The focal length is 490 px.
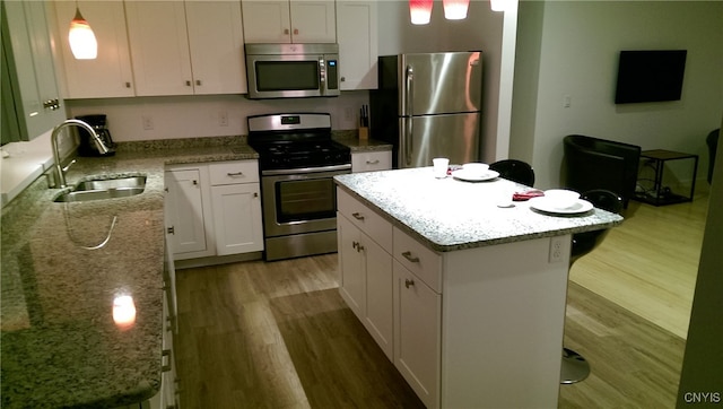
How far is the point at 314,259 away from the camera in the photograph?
13.4ft

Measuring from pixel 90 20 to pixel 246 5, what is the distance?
1.10m

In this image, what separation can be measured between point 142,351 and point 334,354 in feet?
5.64

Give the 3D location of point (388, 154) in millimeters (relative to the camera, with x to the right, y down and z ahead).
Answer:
(226, -429, 4152)

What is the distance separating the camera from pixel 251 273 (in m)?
3.83

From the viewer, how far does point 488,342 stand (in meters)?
1.93

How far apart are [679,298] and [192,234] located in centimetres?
348

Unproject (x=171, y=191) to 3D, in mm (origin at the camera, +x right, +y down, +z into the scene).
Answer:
(-1439, -98, 3682)

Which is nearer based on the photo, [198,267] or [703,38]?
[198,267]

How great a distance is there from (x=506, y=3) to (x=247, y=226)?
257 cm

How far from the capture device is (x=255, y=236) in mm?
3982

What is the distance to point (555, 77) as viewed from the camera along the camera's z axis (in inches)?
200

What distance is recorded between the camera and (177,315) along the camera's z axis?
10.2 ft

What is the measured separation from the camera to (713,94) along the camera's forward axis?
600 centimetres

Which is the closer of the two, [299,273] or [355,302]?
[355,302]

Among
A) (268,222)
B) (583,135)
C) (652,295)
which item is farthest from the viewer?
(583,135)

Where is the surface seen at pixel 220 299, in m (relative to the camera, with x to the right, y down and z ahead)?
(-0.97, 0.66, 3.37)

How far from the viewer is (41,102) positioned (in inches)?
70.8

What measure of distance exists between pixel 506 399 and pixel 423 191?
1028 mm

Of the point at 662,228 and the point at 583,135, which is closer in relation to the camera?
the point at 662,228

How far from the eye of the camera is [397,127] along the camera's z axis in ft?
13.2

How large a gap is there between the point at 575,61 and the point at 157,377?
207 inches

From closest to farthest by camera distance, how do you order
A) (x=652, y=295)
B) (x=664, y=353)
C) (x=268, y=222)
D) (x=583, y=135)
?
(x=664, y=353) → (x=652, y=295) → (x=268, y=222) → (x=583, y=135)
